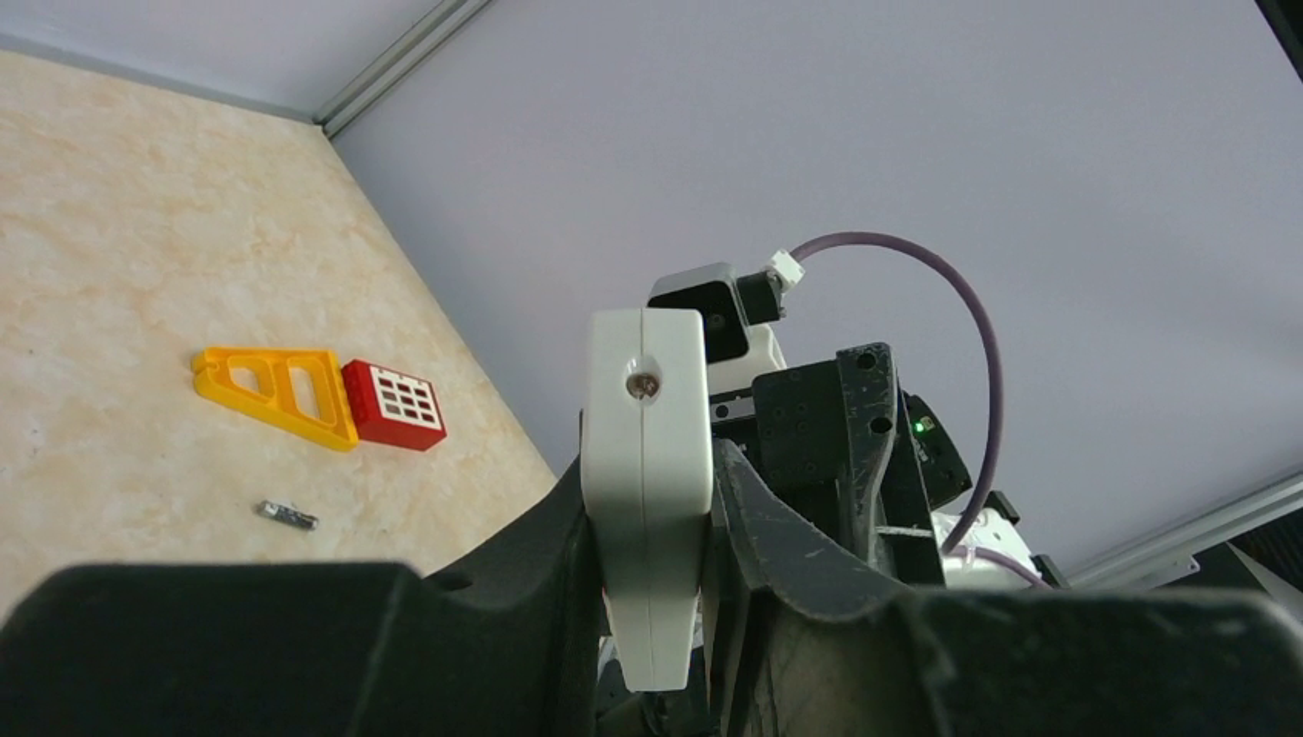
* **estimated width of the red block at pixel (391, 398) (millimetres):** 94
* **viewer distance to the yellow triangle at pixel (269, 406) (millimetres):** 503
